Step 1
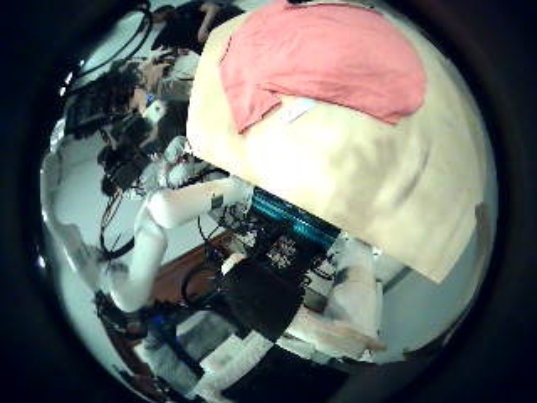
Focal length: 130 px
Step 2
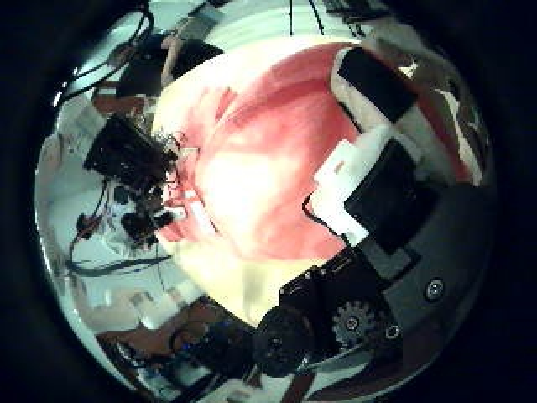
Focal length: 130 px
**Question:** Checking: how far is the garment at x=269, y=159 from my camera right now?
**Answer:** 18.4 cm

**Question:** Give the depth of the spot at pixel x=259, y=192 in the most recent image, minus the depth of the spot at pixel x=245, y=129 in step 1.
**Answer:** -16.3 cm

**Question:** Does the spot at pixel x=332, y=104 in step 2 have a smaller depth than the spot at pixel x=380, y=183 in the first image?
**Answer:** Yes

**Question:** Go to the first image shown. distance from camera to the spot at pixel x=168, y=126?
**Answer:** 154.5 cm

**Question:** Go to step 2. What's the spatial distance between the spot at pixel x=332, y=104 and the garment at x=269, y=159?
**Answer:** 12.2 cm

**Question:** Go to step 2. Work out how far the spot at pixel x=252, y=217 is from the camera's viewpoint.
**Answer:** 21.3 cm

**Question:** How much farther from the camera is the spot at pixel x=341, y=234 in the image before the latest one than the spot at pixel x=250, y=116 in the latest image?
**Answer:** 12.3 cm

